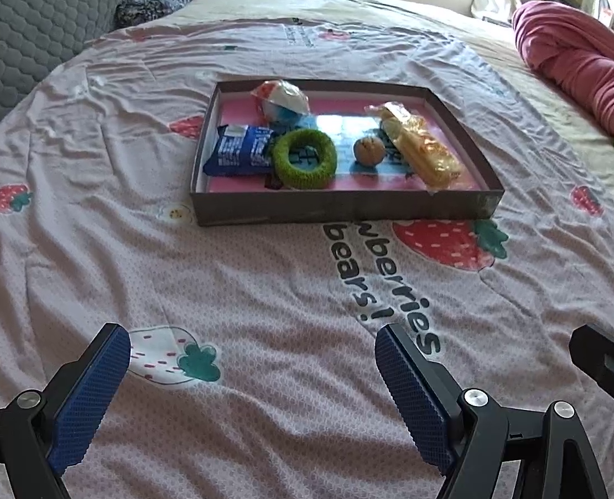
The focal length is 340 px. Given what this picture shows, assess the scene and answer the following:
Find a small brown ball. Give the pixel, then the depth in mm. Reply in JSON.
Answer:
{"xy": [369, 151], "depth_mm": 334}

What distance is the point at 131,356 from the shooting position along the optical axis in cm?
19.1

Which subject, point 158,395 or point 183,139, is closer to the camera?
point 158,395

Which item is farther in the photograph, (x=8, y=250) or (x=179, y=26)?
(x=179, y=26)

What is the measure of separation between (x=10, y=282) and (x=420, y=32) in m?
1.01

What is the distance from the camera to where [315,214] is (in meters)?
0.30

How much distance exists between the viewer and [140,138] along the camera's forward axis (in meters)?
0.37

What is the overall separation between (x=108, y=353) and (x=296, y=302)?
6.38 inches

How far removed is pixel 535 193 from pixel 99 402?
1.469 feet

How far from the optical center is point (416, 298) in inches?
9.82

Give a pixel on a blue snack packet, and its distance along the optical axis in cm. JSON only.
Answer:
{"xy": [242, 148], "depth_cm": 32.4}

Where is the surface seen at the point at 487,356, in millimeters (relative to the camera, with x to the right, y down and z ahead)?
(132, 76, 213)

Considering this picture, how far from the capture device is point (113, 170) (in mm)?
327

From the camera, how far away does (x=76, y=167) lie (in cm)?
32.7

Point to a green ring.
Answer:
[306,159]

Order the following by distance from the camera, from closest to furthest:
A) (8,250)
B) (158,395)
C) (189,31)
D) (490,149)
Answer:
(158,395), (8,250), (490,149), (189,31)

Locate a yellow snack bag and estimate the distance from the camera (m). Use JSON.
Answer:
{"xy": [422, 151], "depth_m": 0.302}

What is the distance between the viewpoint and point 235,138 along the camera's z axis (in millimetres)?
332

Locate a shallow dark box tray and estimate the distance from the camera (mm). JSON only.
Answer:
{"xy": [344, 209], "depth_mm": 297}

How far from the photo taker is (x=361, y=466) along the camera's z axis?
0.17 meters

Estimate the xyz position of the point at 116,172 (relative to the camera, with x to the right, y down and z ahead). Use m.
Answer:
(-0.203, -0.083, 0.322)

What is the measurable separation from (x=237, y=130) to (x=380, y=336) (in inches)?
11.26
